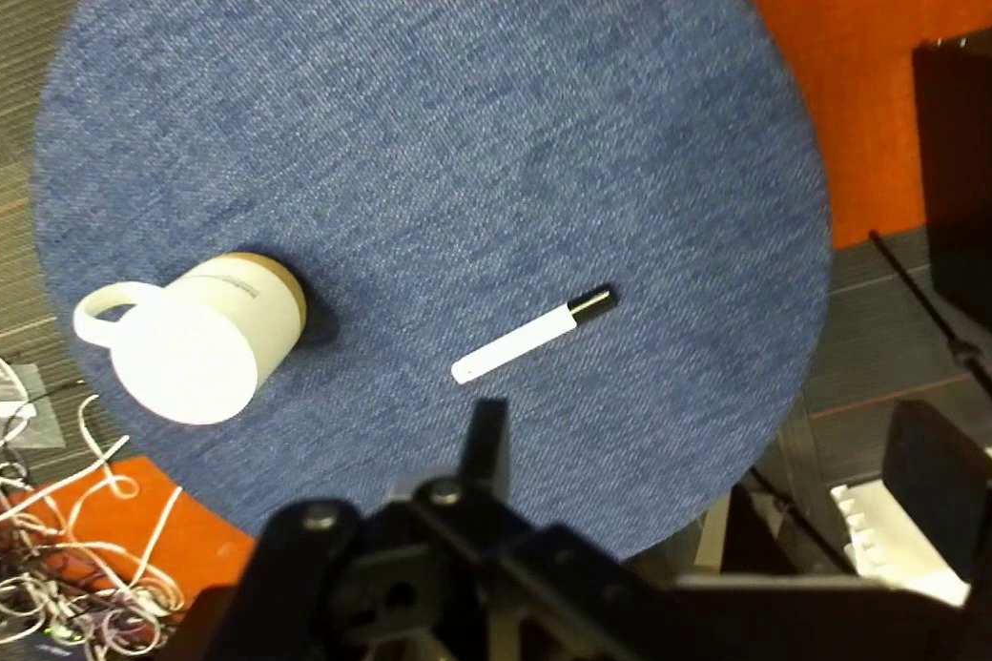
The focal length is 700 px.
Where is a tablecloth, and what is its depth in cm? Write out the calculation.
Location: (482, 172)
Edge pixels: (48, 278), (829, 278)
Span in the image = 829 - 48 = 781 px
True span: about 59.2 cm
Depth = focal length * true span / span in the image = 700 * 59.2 / 781 = 53.1 cm
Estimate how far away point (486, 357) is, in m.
0.55
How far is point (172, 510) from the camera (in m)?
1.61
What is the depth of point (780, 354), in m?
0.56
